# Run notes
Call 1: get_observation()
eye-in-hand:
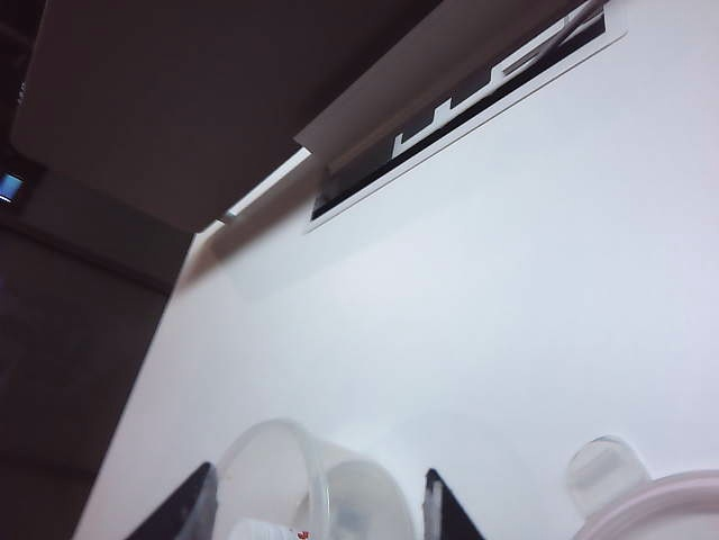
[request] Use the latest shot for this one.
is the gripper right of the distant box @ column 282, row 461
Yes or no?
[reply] Yes.
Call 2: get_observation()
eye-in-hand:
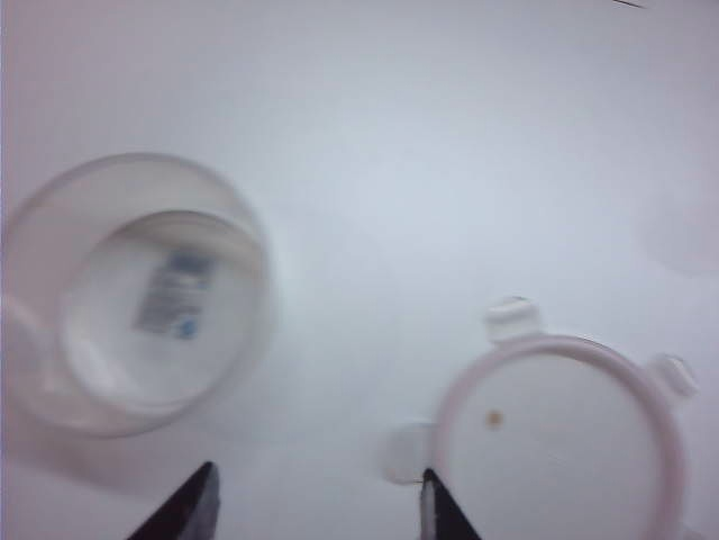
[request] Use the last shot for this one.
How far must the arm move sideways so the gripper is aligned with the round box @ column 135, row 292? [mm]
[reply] Left: 151 millimetres.
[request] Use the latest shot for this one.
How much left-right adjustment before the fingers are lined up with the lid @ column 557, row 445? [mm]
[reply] Right: 126 millimetres.
